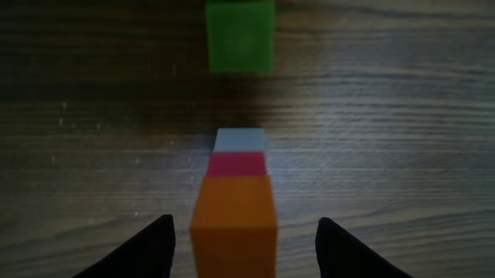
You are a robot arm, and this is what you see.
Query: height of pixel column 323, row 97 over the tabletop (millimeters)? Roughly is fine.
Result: 0
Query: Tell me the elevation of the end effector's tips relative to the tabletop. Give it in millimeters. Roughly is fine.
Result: 59
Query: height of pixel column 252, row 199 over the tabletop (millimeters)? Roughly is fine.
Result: 63
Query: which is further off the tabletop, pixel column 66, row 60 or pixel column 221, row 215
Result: pixel column 221, row 215
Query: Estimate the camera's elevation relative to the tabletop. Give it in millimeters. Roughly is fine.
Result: 131
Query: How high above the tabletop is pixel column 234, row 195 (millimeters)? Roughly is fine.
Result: 60
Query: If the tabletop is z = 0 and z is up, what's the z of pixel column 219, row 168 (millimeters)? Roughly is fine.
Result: 42
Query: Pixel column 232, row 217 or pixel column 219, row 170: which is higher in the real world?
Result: pixel column 232, row 217
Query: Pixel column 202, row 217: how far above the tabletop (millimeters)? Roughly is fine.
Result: 71
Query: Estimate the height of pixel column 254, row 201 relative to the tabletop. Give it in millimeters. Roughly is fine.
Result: 64
